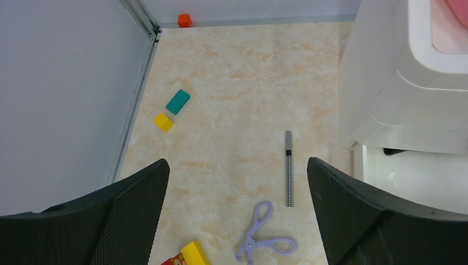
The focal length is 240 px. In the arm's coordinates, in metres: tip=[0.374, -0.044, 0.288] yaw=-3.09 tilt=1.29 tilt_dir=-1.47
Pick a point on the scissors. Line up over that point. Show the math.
Scissors: at (250, 245)
Where the gripper would land: (266, 208)
Offset right in the image ~ -0.025 m
Offset up in the image ~ -0.055 m
Image right, in the arm's axes = (cos(yaw), sin(yaw)) = (cos(-3.09), sin(-3.09)) = (-0.999, -0.052)
Image up, in the arm's axes = (-sin(yaw), cos(yaw)) = (0.052, -0.999)
Move = offset right * image right + offset up * image up = -0.025 * (-0.999, -0.052) + (-0.055) * (0.052, -0.999) = (0.022, 0.056) m
New position = tip + move = (0.374, -0.044) + (0.022, 0.056) = (0.396, 0.012) m
Distance to move = sqrt(0.022**2 + 0.056**2) = 0.060 m
Lined up to begin with (within 0.02 m)? 0.060 >= 0.02, so no
